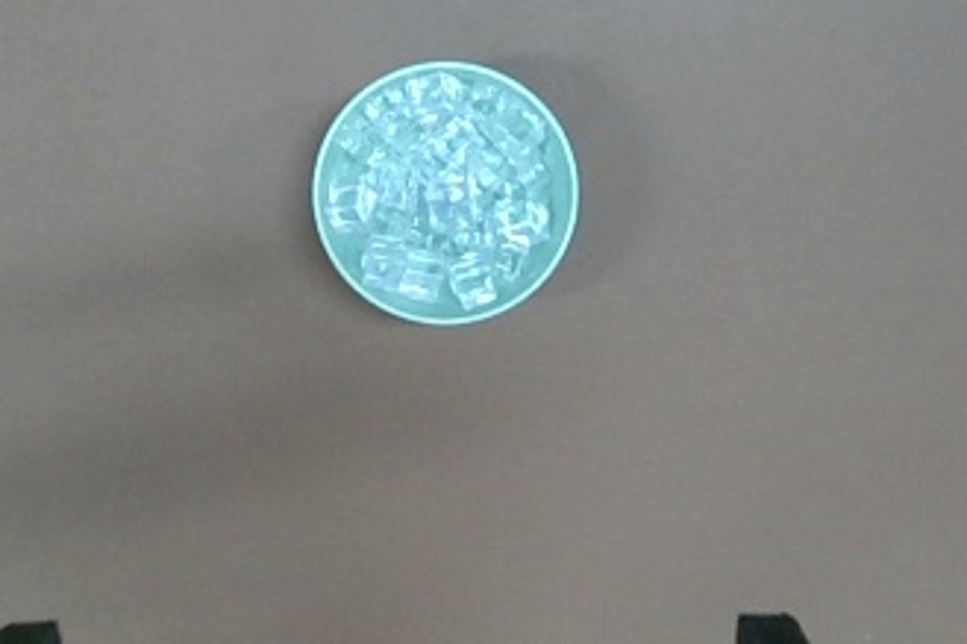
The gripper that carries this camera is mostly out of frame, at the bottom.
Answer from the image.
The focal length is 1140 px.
the green bowl at <442, 310> axial distance ahead of gripper (centimetres): 43.5
